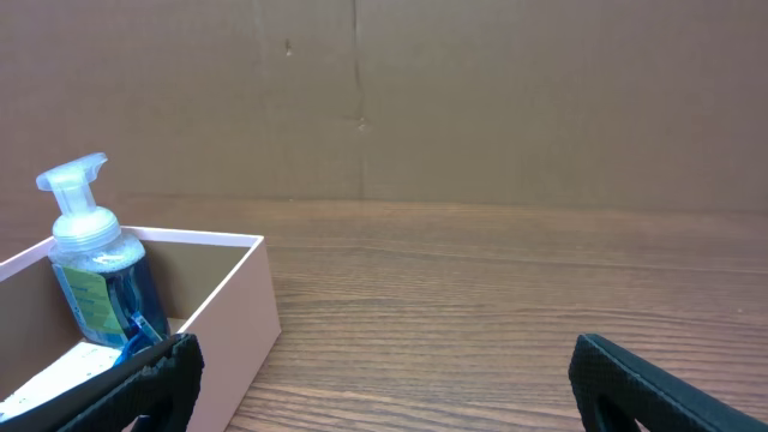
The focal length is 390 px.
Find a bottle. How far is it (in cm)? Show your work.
Location: (97, 253)
Opposite edges: (61, 165), (130, 339)
Apparent span = √((130 − 61)² + (339 − 165)²) = 187 px
Real span ≈ 14.9 cm
Depth = focal length × real span ÷ apparent span = 390 × 14.9 ÷ 187 = 31.1 cm
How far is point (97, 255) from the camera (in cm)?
30.2
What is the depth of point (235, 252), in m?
0.334
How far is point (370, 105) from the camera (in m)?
0.578
